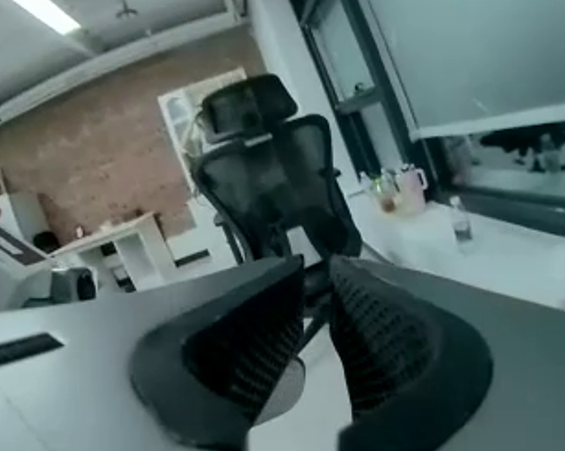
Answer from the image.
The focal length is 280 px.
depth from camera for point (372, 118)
1.94 m

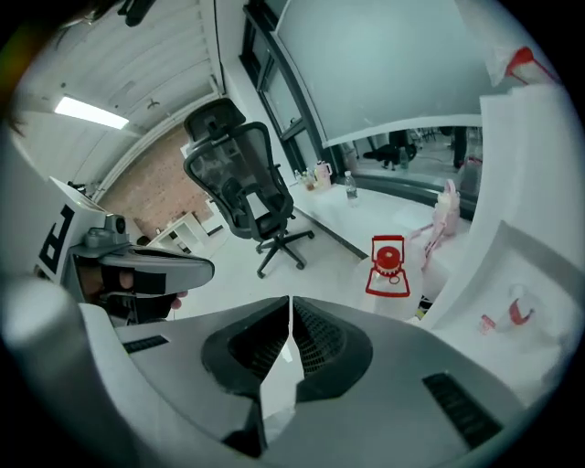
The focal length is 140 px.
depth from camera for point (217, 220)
3.02 m

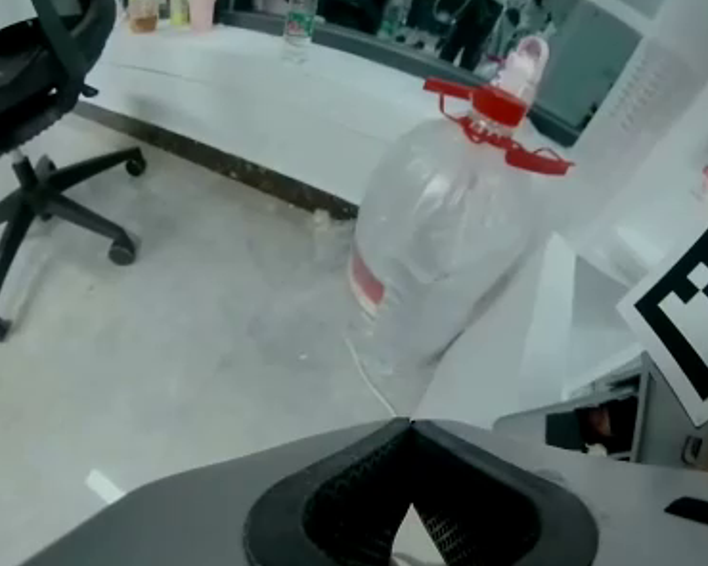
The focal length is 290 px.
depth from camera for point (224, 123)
0.76 m

